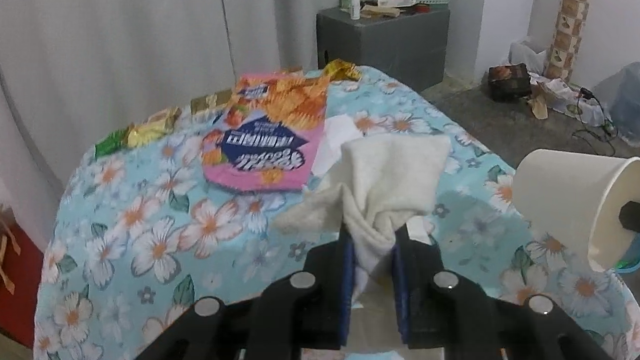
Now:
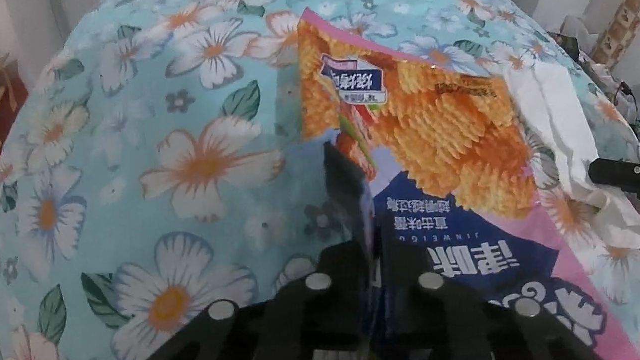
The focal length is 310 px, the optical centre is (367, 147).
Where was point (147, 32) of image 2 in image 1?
[112, 230]
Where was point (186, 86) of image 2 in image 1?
[148, 283]
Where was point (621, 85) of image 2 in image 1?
[581, 91]
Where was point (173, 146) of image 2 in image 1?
[151, 329]
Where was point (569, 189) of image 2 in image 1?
hidden
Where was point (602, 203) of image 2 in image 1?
hidden
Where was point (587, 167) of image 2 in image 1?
hidden
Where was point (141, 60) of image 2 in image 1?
[114, 259]
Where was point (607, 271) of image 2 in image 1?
out of view
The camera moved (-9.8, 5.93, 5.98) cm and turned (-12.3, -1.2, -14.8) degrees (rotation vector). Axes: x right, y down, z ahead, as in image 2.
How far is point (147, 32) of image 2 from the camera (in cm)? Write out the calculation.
Same point in image 1: (112, 230)
Lens distortion: too large to triangulate
Estimated depth ~ 19.5 cm
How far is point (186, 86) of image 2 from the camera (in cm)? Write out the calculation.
Same point in image 1: (148, 283)
Lens distortion: too large to triangulate
Estimated depth ~ 16.4 cm
